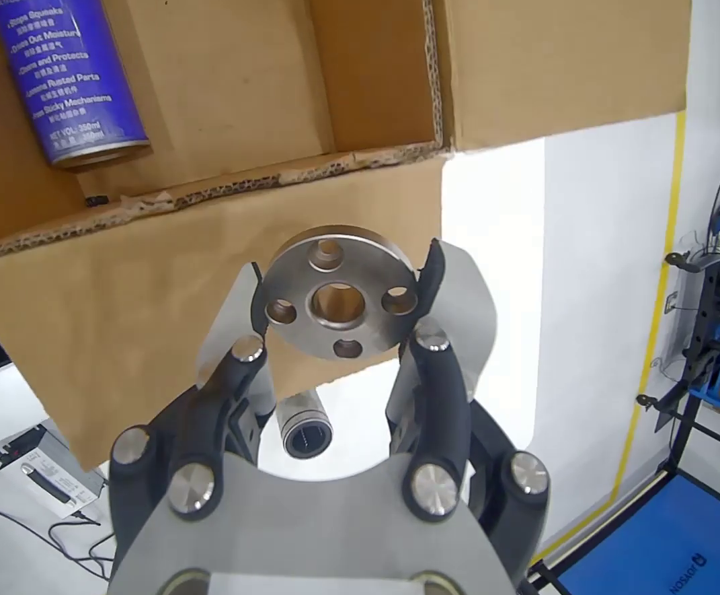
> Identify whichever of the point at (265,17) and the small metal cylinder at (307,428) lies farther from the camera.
small metal cylinder at (307,428)
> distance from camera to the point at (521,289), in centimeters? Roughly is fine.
46
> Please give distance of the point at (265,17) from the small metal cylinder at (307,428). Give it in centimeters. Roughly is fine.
38
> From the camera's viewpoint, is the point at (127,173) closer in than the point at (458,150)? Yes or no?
no
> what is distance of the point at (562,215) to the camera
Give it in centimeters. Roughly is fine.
135
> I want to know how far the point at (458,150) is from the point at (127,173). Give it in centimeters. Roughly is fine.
25
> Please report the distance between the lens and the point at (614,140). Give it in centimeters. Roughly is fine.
135
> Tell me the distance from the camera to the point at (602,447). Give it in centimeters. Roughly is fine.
225
